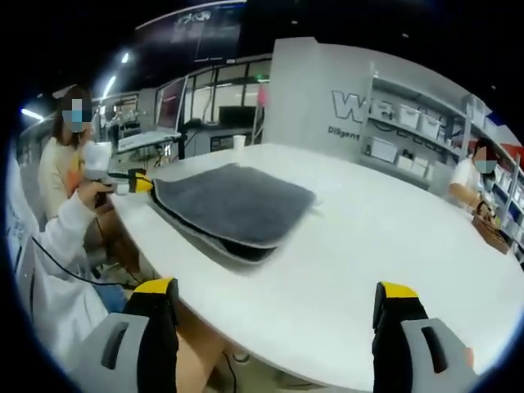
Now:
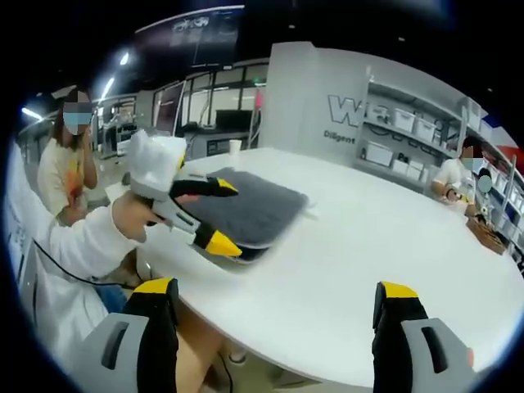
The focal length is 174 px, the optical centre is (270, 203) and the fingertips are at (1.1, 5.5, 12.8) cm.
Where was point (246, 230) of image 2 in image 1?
[252, 229]
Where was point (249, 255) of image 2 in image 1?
[255, 255]
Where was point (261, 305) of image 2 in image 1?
[267, 308]
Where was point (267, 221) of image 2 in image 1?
[273, 219]
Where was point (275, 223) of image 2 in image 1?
[281, 221]
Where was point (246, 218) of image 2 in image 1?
[252, 216]
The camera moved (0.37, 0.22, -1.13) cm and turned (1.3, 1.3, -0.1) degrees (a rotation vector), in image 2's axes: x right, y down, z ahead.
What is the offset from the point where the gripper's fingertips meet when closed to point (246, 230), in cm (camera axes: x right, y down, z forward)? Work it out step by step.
Match in image 1: (252, 229)
Lens distortion: small
Without the rotation = (252, 229) rotated by (-1.3, -1.3, 0.1) degrees = (248, 233)
Parallax in y = 233 - 230 = 3 px, too small to triangulate
Estimated depth ≈ 33.2 cm
Right of the camera = (x - centre x) · depth / focal length = (246 - 270) · 33.2 / 174 = -4.6 cm
Down from the camera = (y - centre y) · depth / focal length = (230 - 203) · 33.2 / 174 = 5.2 cm
Offset = (right, down, depth) - fingertips = (-4.6, 5.2, 33.2) - (1.1, 5.5, 12.8) = (-5.7, -0.3, 20.4) cm
Between the fingers? no
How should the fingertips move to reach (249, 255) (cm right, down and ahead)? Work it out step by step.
Match in image 1: (255, 255)
Lens distortion: small
Without the rotation = (255, 255) rotated by (-1.3, -1.3, 0.1) degrees = (251, 259)
Parallax in y = 259 - 255 = 4 px, too small to triangulate
Estimated depth ≈ 27.0 cm
Right of the camera ≈ -3.3 cm
Down from the camera ≈ 8.4 cm
Offset = (right, down, depth) - fingertips = (-3.3, 8.4, 27.0) - (1.1, 5.5, 12.8) = (-4.4, 2.9, 14.2) cm
Between the fingers? no
